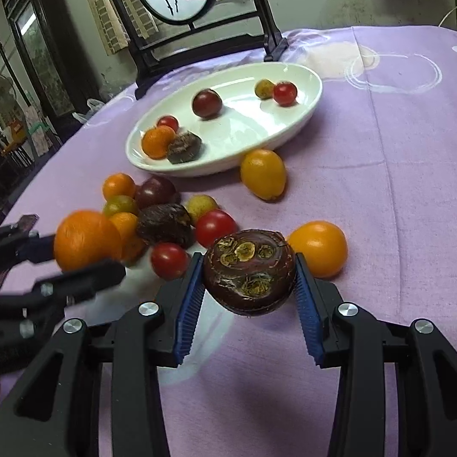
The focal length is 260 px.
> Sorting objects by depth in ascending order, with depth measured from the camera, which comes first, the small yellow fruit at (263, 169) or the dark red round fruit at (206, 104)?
the small yellow fruit
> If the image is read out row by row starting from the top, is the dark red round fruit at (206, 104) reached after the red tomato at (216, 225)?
no
